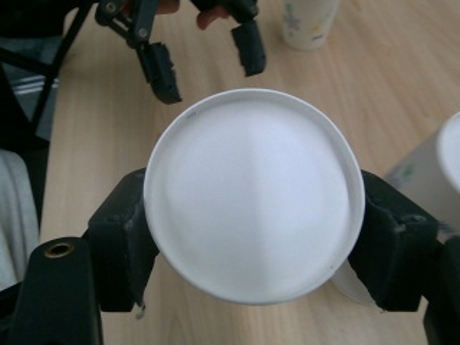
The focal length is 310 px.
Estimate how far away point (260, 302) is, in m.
0.072
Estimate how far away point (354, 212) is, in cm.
7.7
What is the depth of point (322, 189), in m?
0.080
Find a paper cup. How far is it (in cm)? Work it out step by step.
Pixel: (255, 191)
Endpoints: (176, 119), (331, 273)
Size in the image = sqrt((331 - 176)^2 + (273 - 119)^2) = 218 px
True size ≈ 5.5 cm
Distance from the camera = focal length * true size / size in the image = 310 * 5.5 / 218 = 7.8 cm
